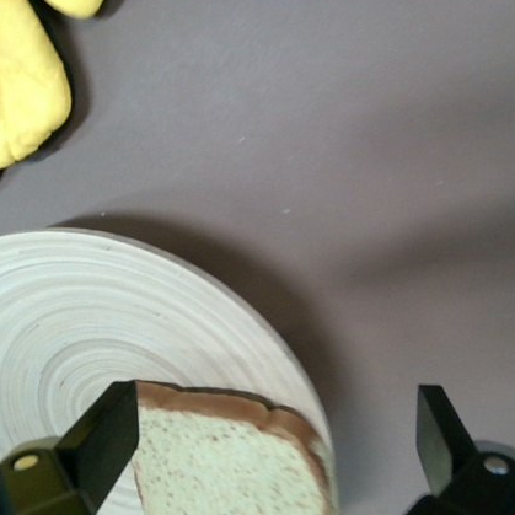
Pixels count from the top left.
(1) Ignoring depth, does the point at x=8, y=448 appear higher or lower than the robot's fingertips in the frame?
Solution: Lower.
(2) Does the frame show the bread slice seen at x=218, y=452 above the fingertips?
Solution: No.
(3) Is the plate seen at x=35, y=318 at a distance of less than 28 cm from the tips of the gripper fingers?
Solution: Yes.
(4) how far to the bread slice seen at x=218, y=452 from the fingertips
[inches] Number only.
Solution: 5.6
